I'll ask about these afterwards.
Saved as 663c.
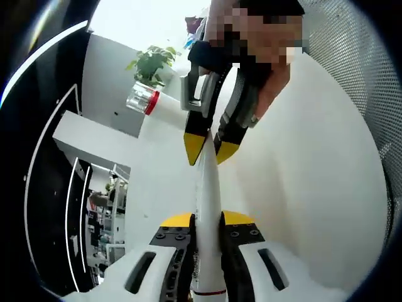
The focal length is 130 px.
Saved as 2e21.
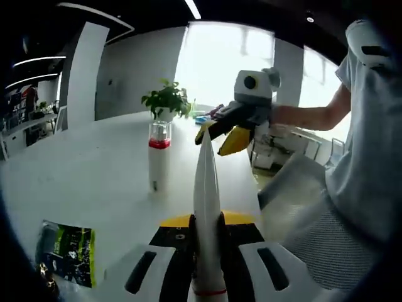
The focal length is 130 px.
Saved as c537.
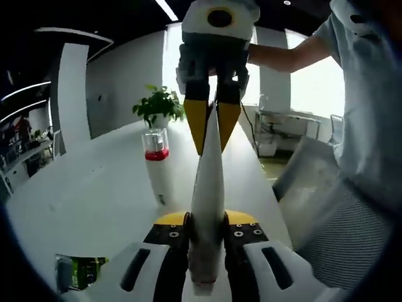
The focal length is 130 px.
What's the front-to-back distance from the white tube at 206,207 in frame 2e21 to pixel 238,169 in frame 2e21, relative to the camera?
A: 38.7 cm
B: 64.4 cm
A: 38.7 cm
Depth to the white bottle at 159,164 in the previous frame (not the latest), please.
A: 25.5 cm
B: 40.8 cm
A: 25.5 cm
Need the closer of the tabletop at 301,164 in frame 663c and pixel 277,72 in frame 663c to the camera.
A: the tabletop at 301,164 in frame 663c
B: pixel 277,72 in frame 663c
B: pixel 277,72 in frame 663c
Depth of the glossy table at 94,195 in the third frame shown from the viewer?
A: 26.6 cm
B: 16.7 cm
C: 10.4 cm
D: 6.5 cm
A: 26.6 cm
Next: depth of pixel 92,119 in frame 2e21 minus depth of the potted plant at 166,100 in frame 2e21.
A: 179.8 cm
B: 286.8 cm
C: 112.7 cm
C: 112.7 cm
